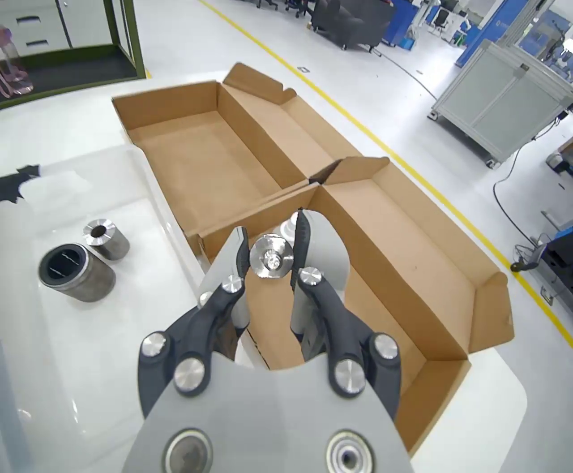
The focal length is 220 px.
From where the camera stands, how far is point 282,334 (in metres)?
0.288

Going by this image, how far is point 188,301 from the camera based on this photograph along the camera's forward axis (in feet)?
0.947

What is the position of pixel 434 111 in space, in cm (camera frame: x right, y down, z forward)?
(162.3, -120.9, 210.9)

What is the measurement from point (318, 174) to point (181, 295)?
0.276m

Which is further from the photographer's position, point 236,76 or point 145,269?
point 236,76

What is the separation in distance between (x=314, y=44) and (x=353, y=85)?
101.3 cm

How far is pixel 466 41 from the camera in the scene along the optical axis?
412.3 cm

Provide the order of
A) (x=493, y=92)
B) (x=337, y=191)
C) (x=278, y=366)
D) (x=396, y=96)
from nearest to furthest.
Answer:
(x=278, y=366), (x=337, y=191), (x=493, y=92), (x=396, y=96)

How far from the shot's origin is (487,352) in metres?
0.334

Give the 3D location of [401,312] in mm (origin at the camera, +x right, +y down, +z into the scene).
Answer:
(185, 129, 316)

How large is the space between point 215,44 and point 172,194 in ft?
8.021

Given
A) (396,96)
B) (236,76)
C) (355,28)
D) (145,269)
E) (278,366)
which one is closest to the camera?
(278,366)

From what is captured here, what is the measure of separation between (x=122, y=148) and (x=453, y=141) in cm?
272.2

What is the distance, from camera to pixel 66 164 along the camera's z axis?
0.807 ft

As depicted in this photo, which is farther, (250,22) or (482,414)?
(250,22)

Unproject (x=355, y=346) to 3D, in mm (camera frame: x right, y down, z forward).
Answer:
(24, 37, 65)

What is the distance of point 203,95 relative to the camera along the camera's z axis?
45.3 centimetres

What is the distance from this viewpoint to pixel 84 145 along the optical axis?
0.382m

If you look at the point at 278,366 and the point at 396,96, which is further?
the point at 396,96

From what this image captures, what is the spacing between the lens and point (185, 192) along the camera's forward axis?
0.368 meters

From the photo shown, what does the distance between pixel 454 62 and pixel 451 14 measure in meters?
1.370

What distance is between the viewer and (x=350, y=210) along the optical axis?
0.340 m

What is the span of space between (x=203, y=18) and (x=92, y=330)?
133.05 inches
